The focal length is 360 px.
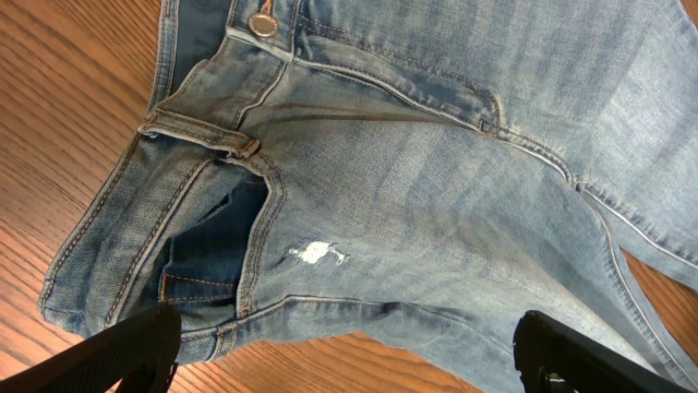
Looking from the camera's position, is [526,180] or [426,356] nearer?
[526,180]

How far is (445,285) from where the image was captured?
0.948 ft

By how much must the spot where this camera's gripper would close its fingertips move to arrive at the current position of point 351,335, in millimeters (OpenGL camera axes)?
(3, -83, -203)

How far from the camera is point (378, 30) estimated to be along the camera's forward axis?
0.789ft

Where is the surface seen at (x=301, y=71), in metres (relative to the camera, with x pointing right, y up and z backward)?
(-0.032, 0.084, -0.237)

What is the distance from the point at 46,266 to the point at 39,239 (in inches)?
0.77

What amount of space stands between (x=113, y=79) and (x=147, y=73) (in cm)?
2.0

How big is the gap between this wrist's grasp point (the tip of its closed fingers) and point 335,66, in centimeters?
19.1

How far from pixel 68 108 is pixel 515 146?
1.023 ft

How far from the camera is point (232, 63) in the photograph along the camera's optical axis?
22.4 cm

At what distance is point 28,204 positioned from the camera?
221 millimetres

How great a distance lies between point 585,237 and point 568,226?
0.021 meters

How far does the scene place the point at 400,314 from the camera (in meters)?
0.297

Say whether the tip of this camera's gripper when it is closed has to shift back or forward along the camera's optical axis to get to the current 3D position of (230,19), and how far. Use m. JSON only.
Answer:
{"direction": "forward", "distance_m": 0.121}

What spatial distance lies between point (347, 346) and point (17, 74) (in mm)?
291

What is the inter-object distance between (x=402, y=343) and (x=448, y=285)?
6.8cm

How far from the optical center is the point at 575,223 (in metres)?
0.314

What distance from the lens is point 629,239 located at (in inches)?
13.31

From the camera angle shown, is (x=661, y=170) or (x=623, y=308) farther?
(x=623, y=308)

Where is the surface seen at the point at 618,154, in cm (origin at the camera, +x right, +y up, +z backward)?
(23.7, 3.8, -30.9)

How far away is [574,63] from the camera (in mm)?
268

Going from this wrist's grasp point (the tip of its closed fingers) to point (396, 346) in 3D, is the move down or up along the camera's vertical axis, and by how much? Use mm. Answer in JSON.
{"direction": "down", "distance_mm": 97}

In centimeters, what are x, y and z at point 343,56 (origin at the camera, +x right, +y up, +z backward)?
(-0.5, 9.6, -24.1)

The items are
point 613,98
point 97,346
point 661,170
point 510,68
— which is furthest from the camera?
point 661,170

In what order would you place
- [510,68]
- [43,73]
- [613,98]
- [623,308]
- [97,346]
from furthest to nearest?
[623,308] → [613,98] → [510,68] → [43,73] → [97,346]

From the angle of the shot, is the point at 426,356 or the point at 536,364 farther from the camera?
the point at 426,356

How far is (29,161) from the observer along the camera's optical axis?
0.704 ft
